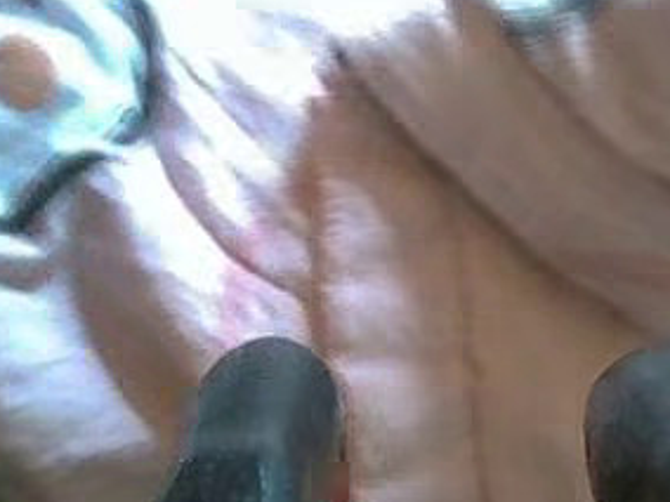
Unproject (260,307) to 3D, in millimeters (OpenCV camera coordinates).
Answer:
(-20, 16, 261)

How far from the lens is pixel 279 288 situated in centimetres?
26.4

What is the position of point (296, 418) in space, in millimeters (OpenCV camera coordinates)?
(-3, 15, 84)

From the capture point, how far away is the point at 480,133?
253mm

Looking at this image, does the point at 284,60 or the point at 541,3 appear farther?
the point at 284,60

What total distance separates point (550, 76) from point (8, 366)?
160 mm

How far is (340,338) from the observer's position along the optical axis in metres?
0.255

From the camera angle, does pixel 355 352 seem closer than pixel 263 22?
Yes

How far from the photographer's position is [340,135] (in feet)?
0.918

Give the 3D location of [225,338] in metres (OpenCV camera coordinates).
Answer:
(-0.029, 0.024, 0.256)

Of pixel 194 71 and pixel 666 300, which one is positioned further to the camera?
pixel 194 71

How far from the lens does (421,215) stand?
262 millimetres

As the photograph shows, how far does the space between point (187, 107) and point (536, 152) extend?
0.109m

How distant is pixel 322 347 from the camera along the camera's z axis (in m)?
0.256

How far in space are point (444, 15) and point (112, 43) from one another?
0.104 m

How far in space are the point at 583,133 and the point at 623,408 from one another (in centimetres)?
15.8

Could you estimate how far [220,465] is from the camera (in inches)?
2.81

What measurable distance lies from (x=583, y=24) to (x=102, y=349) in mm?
151

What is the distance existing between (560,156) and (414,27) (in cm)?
5.9

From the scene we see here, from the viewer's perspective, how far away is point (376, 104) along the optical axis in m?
0.277

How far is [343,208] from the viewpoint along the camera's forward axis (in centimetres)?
27.0
